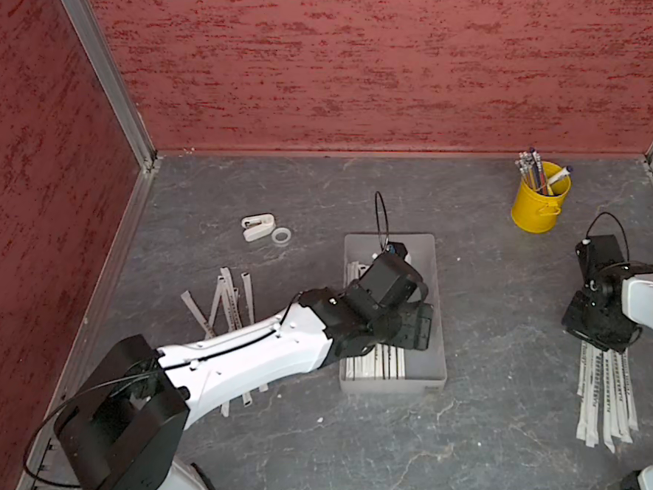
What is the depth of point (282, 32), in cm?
102.0
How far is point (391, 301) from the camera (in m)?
0.666
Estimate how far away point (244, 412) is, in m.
0.866
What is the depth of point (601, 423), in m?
0.856
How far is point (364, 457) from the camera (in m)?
0.825
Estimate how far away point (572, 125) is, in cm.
120.9
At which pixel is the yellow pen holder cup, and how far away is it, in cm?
(536, 212), 104.5 cm
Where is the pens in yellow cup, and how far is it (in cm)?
(529, 161), 97.6 cm
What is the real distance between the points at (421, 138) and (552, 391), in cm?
60.9
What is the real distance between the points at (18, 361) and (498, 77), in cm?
99.4
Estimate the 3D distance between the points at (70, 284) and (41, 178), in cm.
21.4
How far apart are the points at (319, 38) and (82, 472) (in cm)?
80.8
